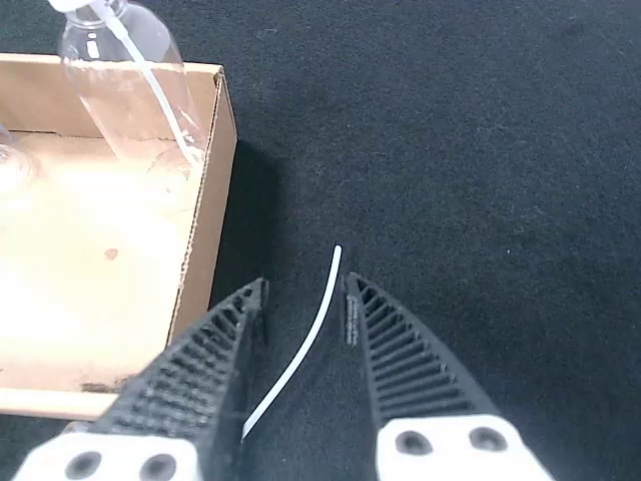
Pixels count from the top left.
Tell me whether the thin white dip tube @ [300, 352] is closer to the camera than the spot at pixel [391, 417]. No.
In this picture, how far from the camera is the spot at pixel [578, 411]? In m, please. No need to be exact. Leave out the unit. 0.18
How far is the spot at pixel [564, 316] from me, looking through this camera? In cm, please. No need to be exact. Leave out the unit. 20
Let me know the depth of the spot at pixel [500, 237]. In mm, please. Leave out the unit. 219
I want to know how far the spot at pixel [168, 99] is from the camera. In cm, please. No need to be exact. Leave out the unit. 17
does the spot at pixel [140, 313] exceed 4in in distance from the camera Yes.
